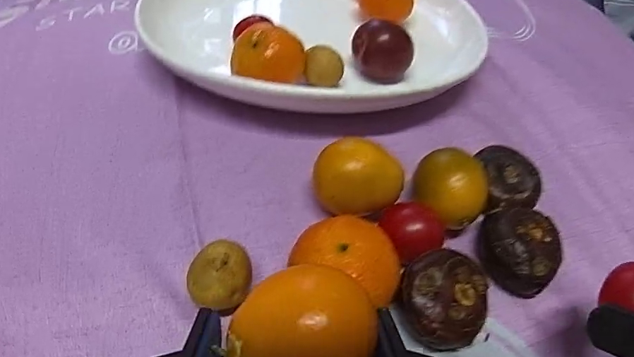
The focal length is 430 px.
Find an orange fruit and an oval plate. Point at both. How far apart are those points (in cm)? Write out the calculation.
Orange fruit: at (303, 329), depth ≈ 9.8 cm
Oval plate: at (447, 81), depth ≈ 22.6 cm
Difference across the image ≈ 13.2 cm
Depth difference = 22.6 − 9.8 = 12.8 cm
Straight-line distance = √(difference across the image² + depth difference²) = √(13.2² + 12.8²) = 18.4 cm
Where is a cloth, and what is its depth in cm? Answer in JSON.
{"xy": [17, 208], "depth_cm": 19.9}
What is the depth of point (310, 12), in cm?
32.9
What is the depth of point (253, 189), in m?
0.22
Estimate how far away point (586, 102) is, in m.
0.28
